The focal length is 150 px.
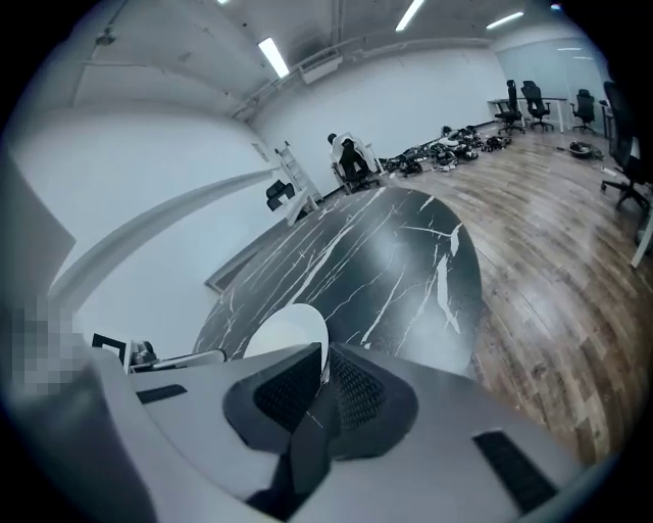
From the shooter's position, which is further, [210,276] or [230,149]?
[230,149]

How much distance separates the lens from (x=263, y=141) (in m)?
3.15

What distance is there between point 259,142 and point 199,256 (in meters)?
3.42

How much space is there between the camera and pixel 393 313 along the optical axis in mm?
148

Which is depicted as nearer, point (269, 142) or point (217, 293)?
point (217, 293)

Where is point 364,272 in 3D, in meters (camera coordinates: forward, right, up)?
(0.216, 0.054, -0.009)

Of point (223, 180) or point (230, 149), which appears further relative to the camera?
point (230, 149)

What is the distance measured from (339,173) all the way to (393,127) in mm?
2302

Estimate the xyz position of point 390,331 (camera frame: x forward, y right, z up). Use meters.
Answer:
(0.136, 0.061, -0.063)

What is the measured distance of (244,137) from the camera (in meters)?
2.43

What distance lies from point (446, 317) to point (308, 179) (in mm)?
4311

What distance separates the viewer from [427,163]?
2208mm

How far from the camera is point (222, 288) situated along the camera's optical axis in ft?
4.05

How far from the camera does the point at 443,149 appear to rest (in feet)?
6.34

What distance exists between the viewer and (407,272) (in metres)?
0.17

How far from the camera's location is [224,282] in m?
1.27

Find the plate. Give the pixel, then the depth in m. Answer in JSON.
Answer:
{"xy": [286, 332], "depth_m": 0.204}

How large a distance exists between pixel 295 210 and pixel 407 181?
2085mm
